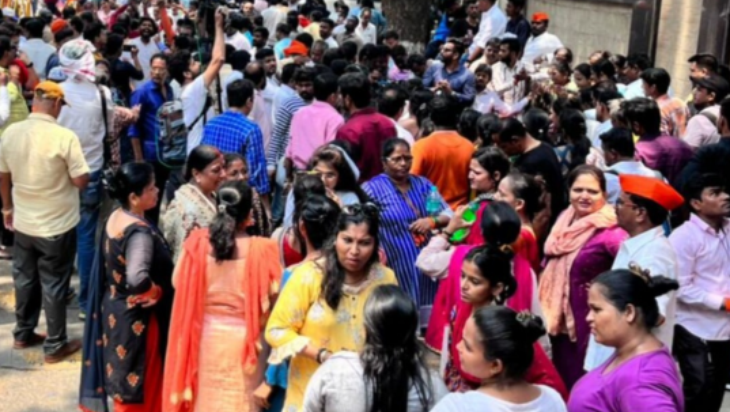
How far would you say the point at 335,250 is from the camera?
410 cm

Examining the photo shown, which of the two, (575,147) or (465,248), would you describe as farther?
(575,147)

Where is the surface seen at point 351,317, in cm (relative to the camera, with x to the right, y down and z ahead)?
(-6, 45, 401)

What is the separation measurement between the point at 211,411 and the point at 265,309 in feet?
1.78

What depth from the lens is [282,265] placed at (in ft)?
15.4

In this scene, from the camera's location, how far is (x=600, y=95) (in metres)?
7.75

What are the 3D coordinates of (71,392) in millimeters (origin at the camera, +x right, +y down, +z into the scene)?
(-1836, 1165, 6154)

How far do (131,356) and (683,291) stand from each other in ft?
9.06

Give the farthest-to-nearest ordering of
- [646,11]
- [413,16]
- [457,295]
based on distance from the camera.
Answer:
1. [413,16]
2. [646,11]
3. [457,295]

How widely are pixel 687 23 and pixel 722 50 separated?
1208 mm

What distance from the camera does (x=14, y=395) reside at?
610 centimetres

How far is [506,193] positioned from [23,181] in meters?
3.21

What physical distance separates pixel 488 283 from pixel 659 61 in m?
9.56

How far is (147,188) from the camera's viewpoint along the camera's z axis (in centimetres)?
506

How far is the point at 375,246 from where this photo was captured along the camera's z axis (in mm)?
4112

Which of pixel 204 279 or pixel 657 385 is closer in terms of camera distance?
pixel 657 385

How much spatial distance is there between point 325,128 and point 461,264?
10.5 ft

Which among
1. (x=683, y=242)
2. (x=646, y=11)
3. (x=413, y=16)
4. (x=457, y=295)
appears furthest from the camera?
(x=413, y=16)

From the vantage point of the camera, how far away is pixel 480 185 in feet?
18.3

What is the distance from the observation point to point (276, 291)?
14.8 ft

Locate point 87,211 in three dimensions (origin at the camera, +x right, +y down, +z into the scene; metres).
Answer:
(-2.04, 0.04, 7.22)

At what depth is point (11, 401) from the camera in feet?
19.7
